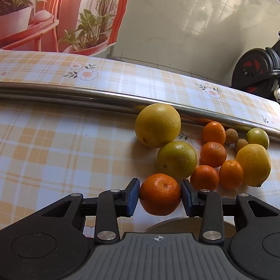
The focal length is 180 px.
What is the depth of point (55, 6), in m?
0.445
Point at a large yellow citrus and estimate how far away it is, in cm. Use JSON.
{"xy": [157, 124], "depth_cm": 20.5}
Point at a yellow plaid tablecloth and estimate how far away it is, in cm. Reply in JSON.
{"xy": [42, 146], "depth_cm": 18.6}
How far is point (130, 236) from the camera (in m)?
0.060
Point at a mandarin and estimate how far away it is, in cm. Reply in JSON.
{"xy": [160, 194], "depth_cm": 12.5}
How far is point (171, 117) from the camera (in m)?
0.212
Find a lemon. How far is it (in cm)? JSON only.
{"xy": [253, 165], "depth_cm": 22.4}
